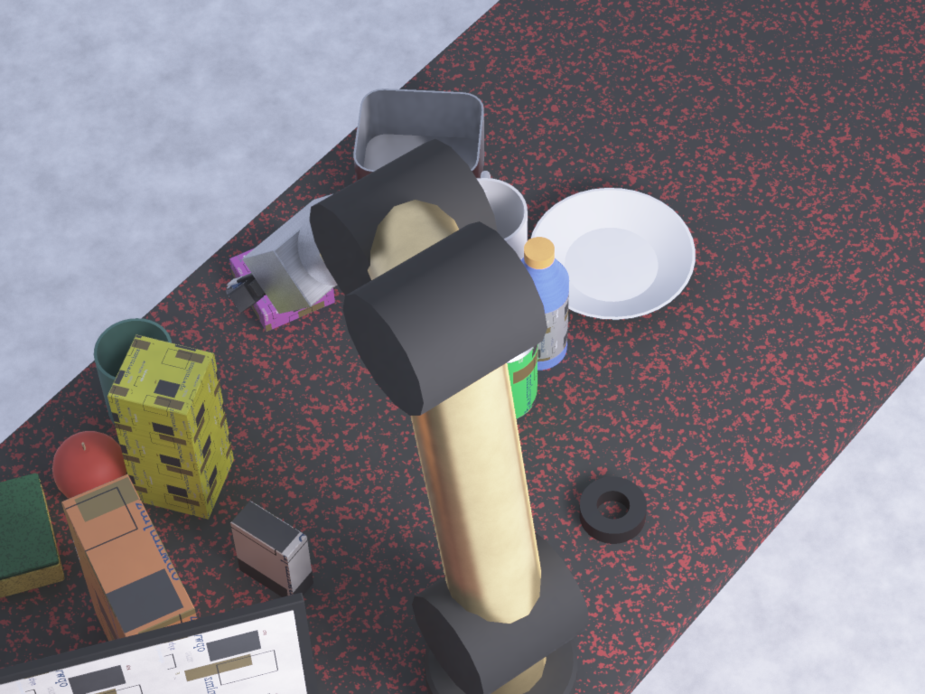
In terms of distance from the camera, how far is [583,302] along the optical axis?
2325 mm

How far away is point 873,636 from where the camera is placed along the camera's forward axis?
2.930 m

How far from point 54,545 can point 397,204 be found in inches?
21.81

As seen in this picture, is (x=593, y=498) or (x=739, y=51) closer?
(x=593, y=498)

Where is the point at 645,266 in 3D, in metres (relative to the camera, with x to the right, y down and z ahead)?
(0.192, -0.085, 2.359)

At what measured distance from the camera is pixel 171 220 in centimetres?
335.3

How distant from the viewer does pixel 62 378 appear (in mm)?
3190

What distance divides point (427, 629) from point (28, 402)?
131.9 centimetres

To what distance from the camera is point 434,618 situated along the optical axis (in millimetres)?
1957

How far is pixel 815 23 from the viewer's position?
100.83 inches

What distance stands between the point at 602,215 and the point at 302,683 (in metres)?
0.824

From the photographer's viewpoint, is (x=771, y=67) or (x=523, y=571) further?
(x=771, y=67)

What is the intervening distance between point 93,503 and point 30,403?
1233 mm

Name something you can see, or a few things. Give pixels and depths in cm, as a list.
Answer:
- box (125, 562): 193.3 cm

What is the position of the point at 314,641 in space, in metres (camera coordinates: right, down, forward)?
(-0.139, 0.276, 2.114)

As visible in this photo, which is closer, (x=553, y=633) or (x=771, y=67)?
(x=553, y=633)

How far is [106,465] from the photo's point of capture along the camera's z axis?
2.163 meters

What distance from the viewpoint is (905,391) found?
3.152m
